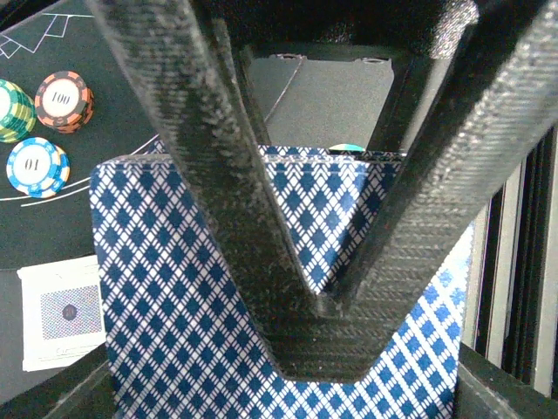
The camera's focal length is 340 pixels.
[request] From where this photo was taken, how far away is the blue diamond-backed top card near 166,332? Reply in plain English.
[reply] It's about 59 millimeters away.
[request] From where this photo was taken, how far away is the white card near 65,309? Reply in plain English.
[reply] It's about 211 millimeters away.
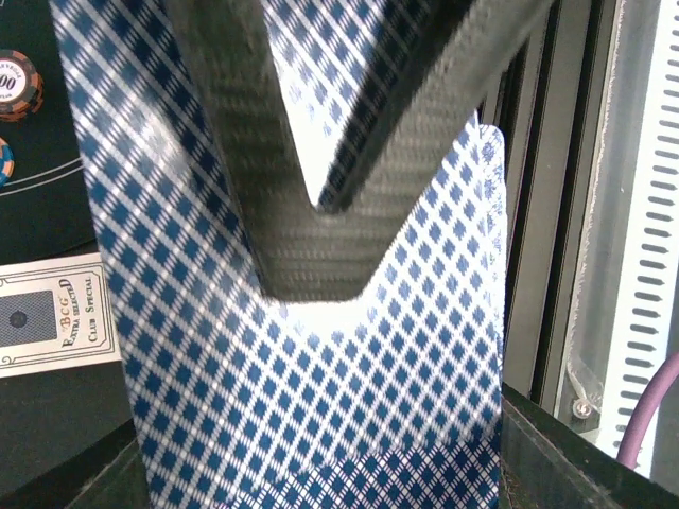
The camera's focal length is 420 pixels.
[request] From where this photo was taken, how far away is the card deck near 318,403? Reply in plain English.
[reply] It's about 69 millimeters away.
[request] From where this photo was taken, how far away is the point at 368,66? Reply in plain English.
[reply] It's about 65 millimeters away.
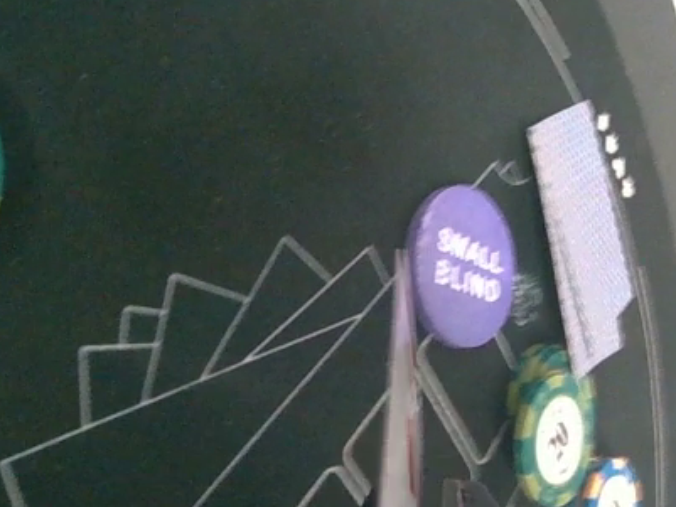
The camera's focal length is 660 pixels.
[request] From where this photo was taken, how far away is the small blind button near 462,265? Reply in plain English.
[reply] It's about 186 millimeters away.
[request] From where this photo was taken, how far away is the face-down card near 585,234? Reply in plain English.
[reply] It's about 240 millimeters away.
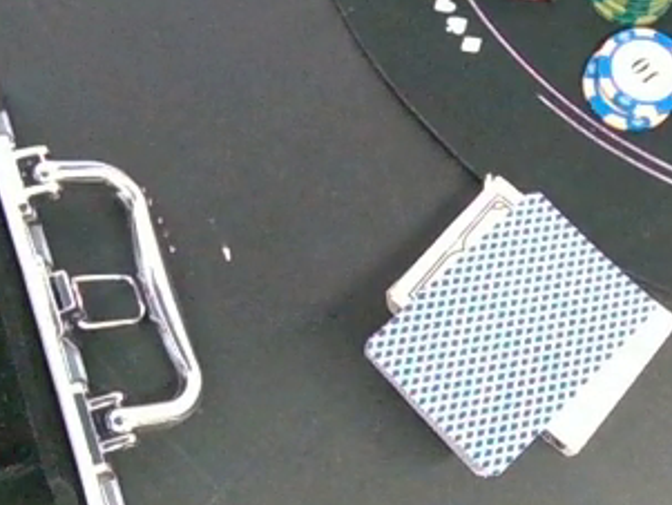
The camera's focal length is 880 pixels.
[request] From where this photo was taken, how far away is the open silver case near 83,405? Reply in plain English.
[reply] It's about 300 millimeters away.
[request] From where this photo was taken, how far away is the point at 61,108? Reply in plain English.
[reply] It's about 371 millimeters away.
